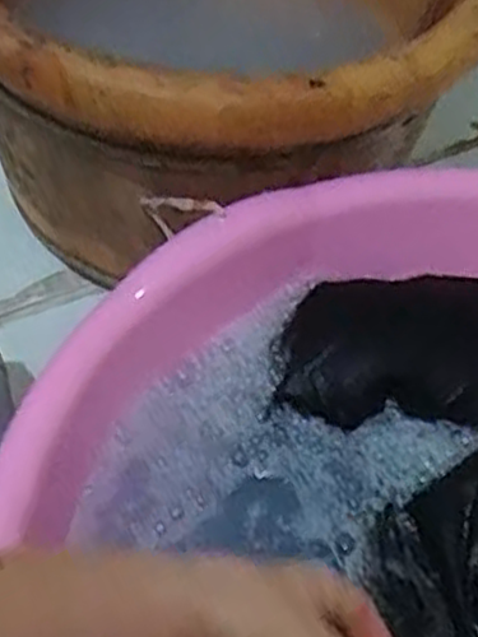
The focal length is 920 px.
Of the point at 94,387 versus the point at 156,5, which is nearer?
the point at 94,387

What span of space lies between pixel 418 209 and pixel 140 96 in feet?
0.553

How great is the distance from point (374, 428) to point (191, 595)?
0.200 meters

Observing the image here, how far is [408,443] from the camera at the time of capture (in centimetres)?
48.4

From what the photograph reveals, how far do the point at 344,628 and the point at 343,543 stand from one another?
0.088m

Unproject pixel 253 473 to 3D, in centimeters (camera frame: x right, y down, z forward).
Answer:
(0.7, 7.9, 46.9)

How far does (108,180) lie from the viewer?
0.558 meters

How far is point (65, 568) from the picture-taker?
0.289m

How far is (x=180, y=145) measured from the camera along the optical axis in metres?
0.496

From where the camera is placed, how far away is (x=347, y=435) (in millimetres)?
485

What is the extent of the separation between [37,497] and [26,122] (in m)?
0.229

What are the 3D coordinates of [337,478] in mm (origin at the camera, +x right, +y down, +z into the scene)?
(50, 82, 474)

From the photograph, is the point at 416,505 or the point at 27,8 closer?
the point at 416,505

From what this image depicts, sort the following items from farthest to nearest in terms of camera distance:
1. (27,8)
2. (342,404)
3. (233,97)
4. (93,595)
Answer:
(27,8) > (342,404) > (233,97) > (93,595)

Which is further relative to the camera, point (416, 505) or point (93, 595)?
point (416, 505)

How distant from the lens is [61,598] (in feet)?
0.952

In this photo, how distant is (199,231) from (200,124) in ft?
0.179

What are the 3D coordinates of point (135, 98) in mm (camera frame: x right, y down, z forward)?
(-51, -109, 451)

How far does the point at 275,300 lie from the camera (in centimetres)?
51.5

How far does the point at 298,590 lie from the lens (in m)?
0.350

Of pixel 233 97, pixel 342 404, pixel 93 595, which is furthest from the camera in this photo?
pixel 342 404

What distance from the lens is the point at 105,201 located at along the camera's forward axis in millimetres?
583

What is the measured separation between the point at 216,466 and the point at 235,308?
0.090 m
